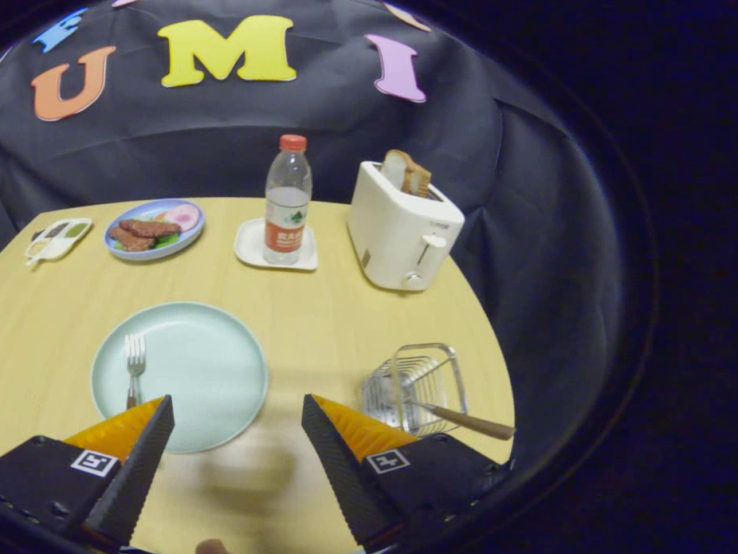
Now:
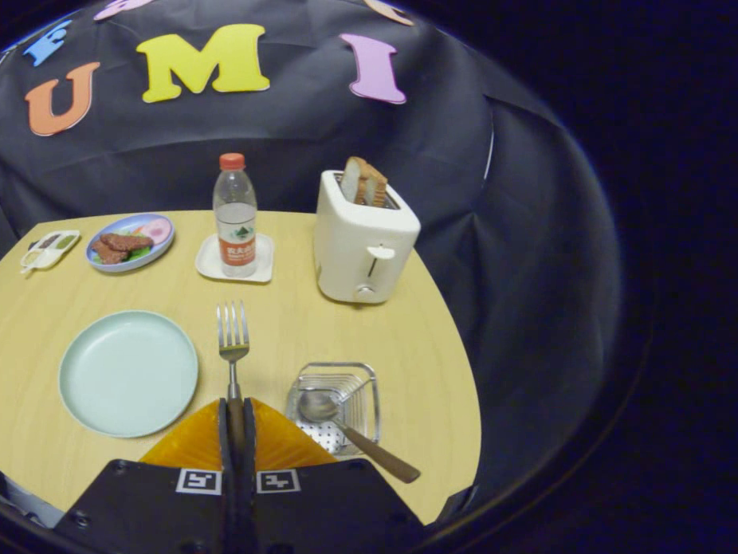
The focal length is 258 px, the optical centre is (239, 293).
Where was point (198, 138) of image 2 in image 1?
[219, 124]
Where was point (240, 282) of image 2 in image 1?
[285, 270]
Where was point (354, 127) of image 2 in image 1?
[376, 122]
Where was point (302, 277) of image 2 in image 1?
[345, 266]
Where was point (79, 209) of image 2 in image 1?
[86, 197]
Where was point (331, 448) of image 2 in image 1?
[407, 429]
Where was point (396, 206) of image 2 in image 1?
[437, 198]
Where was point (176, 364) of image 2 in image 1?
[236, 360]
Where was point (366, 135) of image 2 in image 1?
[387, 130]
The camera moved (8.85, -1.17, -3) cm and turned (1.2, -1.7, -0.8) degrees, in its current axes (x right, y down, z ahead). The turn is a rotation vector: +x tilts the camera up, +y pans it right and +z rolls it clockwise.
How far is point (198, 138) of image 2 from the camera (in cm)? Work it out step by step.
Match in image 1: (219, 124)
Lens distortion: too large to triangulate
Estimated depth ≈ 57.5 cm
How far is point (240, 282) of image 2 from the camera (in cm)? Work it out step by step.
Match in image 1: (285, 270)
Lens distortion: small
Corrected for the turn = (285, 270) rotated by (-1.2, 1.7, 0.8) degrees = (293, 276)
Shift in x = 293 − 240 = 53 px
Pixels from centre = 293 − 239 = 54 px
Depth = (focal length × move right − pixels from centre × move ahead) / shift = (258 × 8.85 − 54 × (-3)) / 53 = (2283.3 − (-162)) / 53 = 2445.3 / 53 = 46.1 cm
